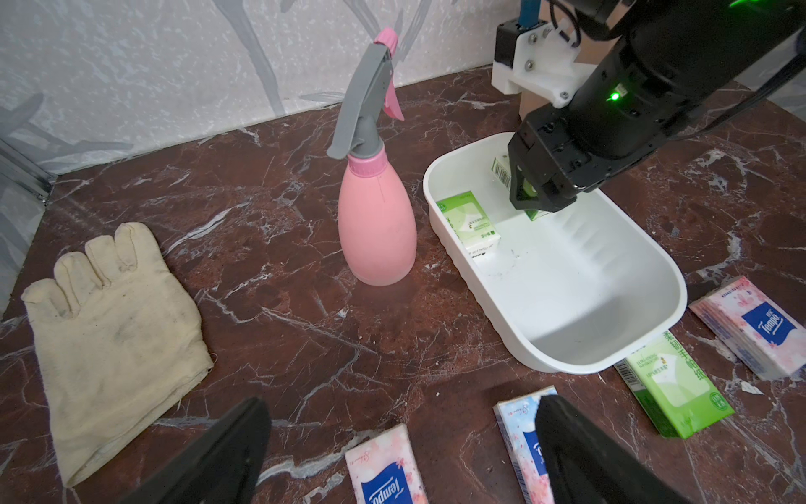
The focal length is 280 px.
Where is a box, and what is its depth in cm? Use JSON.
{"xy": [463, 212], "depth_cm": 32.6}
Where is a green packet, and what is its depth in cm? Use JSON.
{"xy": [673, 389], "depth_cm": 23.3}
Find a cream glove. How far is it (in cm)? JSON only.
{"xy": [116, 319], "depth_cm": 30.7}
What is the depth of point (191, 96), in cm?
45.3
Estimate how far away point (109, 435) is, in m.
0.249
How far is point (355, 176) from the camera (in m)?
0.223
